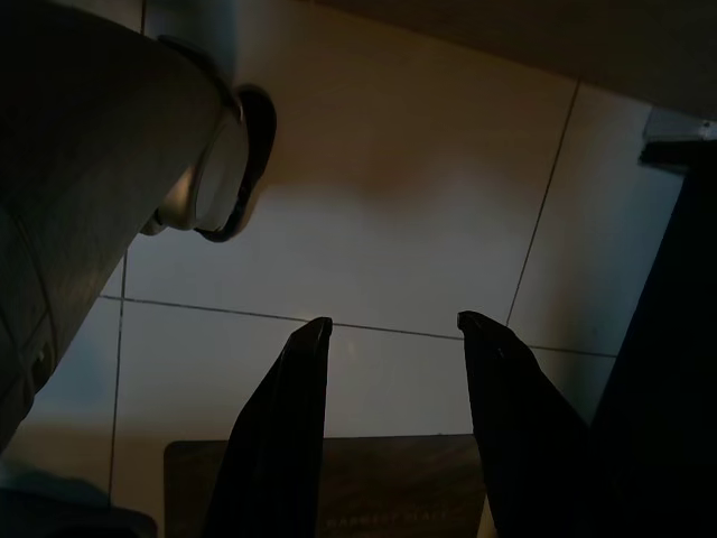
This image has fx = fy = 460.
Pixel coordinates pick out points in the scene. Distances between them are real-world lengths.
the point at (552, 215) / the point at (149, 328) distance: 57.9 cm
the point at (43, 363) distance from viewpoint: 12.0 cm
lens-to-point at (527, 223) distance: 64.5 cm
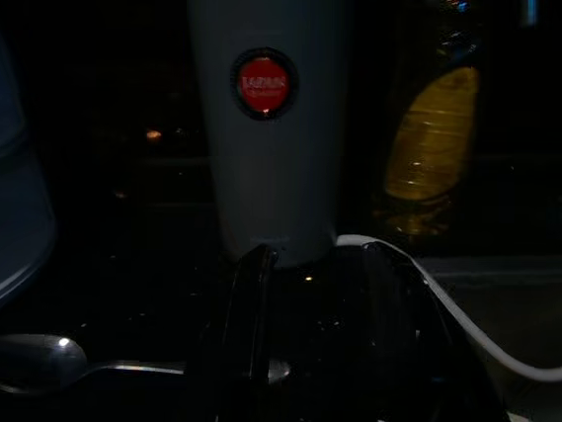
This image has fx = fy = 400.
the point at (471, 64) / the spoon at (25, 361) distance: 39.8 cm
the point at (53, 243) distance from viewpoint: 35.4 cm
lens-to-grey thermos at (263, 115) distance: 27.2 cm
